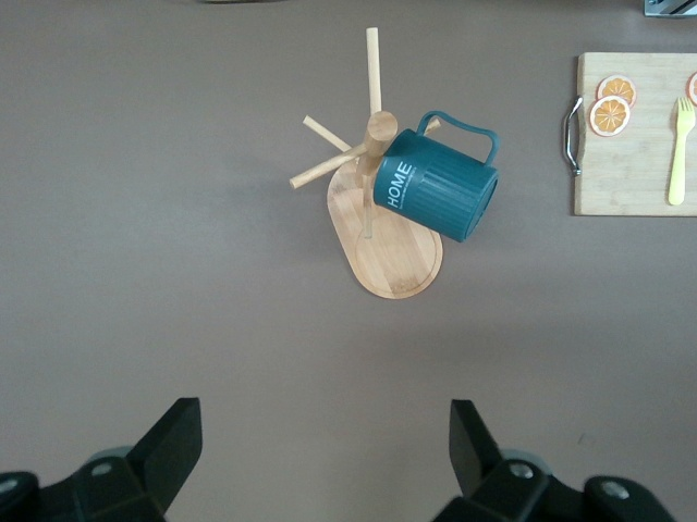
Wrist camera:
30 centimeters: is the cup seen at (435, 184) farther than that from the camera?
yep
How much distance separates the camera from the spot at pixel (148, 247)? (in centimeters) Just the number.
61.4
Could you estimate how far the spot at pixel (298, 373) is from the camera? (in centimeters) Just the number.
63.3
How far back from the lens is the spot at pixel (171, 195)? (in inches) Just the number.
24.1
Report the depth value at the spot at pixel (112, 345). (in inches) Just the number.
24.4
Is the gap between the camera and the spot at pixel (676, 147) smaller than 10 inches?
nope
